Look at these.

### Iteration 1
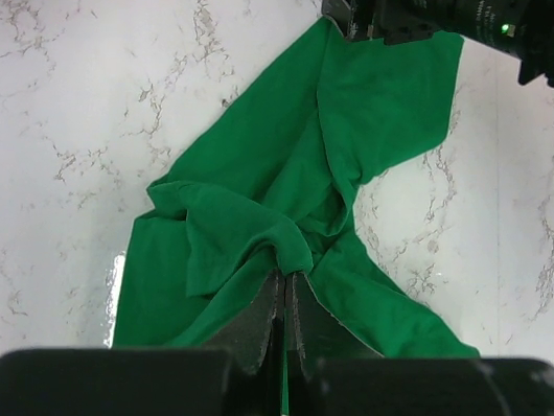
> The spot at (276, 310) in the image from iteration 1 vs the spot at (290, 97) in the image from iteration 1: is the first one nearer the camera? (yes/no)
Yes.
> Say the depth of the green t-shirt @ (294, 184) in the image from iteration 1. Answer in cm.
Roughly 34.1 cm.

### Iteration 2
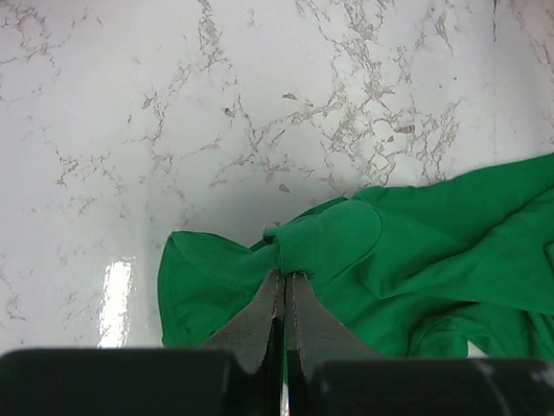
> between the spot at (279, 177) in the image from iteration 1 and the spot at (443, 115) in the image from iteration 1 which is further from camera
The spot at (443, 115) in the image from iteration 1.
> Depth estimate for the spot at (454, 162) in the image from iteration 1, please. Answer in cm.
Roughly 42.5 cm.

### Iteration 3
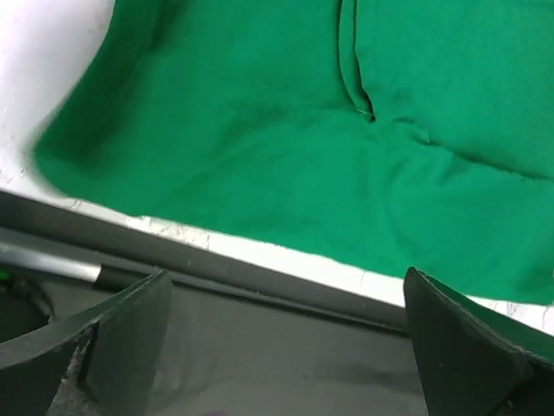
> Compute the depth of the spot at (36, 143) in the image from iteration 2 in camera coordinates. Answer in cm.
Roughly 34.1 cm.
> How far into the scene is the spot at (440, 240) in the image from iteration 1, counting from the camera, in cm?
Roughly 40.7 cm.
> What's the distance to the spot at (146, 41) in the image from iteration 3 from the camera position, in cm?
Roughly 21.2 cm.
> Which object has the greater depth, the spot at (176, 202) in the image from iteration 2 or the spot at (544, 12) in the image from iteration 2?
The spot at (544, 12) in the image from iteration 2.
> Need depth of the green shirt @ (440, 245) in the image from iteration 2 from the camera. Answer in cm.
Roughly 38.8 cm.
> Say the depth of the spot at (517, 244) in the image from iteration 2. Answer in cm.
Roughly 40.6 cm.
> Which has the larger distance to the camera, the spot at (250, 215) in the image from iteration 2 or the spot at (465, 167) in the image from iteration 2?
The spot at (465, 167) in the image from iteration 2.
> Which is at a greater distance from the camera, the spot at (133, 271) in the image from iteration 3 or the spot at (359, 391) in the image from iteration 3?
The spot at (359, 391) in the image from iteration 3.
